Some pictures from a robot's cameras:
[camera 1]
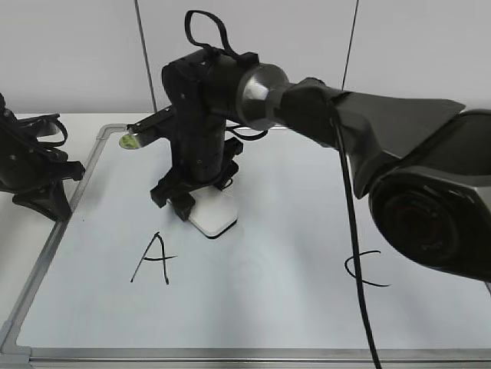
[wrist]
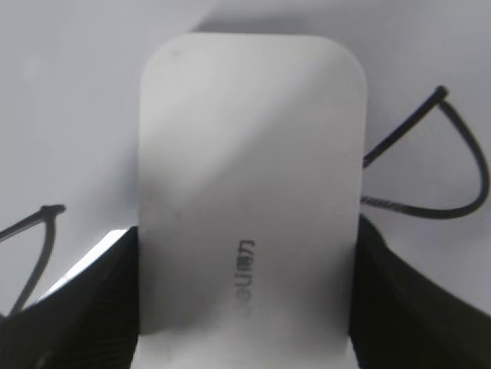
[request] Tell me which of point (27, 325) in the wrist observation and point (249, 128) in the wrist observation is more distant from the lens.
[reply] point (249, 128) in the wrist observation
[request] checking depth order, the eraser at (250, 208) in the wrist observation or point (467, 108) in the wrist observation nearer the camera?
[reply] the eraser at (250, 208) in the wrist observation
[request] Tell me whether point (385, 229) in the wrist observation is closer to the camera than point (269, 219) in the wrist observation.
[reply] nope
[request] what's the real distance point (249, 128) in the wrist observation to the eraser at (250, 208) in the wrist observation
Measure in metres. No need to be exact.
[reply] about 0.02 m
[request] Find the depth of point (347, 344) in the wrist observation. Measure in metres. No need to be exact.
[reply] about 0.11 m
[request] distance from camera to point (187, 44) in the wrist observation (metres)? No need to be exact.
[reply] about 0.10 m
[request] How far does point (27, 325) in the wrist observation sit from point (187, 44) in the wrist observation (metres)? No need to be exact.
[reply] about 0.07 m
